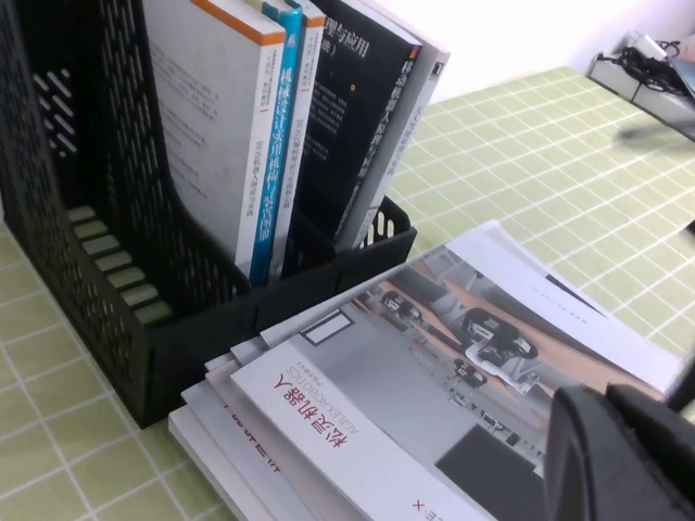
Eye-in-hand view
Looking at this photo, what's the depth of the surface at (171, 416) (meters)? 0.438
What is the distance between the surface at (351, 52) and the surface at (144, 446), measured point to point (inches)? 12.4
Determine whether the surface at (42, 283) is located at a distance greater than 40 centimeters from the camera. yes
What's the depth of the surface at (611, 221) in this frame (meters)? 0.798
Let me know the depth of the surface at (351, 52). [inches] 19.3
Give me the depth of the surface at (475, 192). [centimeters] 77.8
